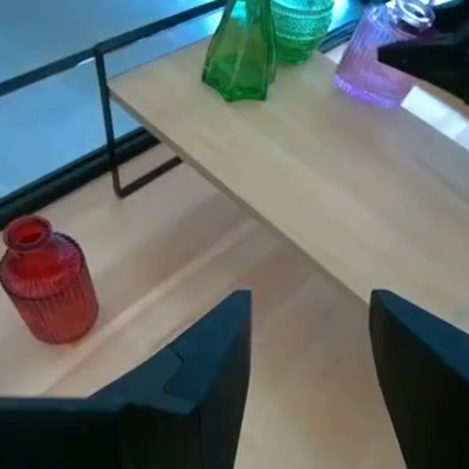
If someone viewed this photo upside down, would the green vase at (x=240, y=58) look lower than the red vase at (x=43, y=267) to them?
yes
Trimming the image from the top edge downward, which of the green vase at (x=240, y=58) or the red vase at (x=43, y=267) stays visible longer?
the red vase
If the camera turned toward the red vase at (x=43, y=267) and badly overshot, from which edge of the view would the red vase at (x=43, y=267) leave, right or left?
right
